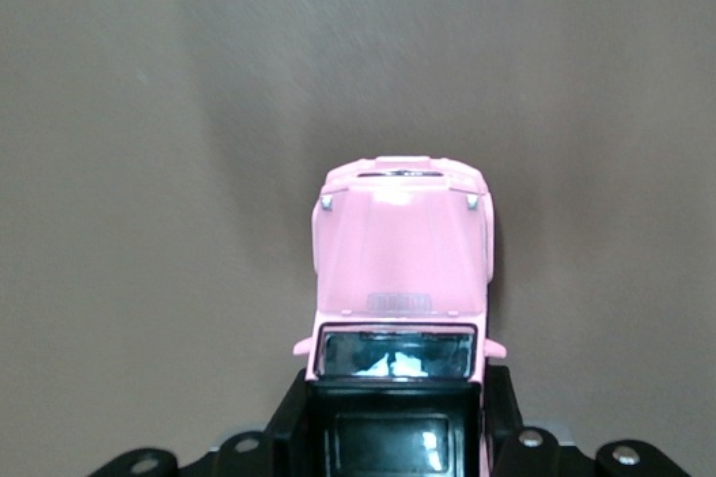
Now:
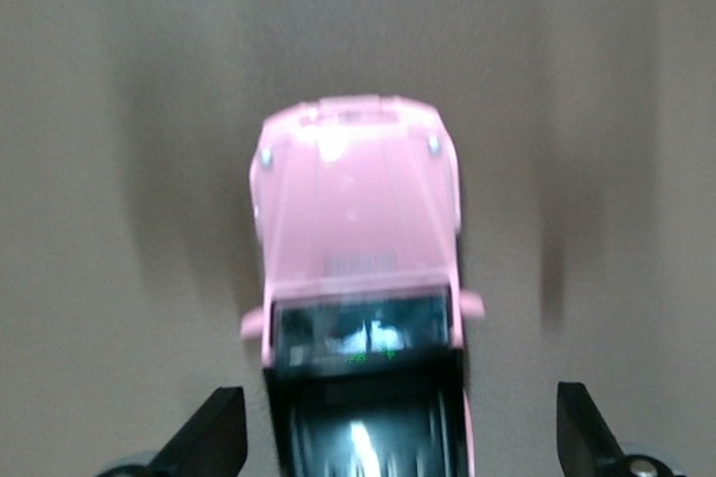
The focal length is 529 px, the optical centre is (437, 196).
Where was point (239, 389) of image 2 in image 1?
on the gripper
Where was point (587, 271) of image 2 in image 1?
out of view
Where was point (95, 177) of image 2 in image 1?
out of view
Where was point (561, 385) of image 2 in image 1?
on the gripper
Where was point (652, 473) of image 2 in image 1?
on the gripper
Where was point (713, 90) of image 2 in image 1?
out of view
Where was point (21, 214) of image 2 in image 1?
out of view
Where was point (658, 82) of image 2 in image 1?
out of view
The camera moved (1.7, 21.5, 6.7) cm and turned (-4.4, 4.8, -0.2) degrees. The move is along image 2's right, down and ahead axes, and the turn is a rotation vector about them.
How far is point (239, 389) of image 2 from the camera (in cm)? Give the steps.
Match in image 1: it moves with the camera, so can't triangulate
Depth ~ 14.8 cm
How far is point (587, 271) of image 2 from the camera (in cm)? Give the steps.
Match in image 1: out of view, so can't triangulate
Depth ~ 16.5 cm
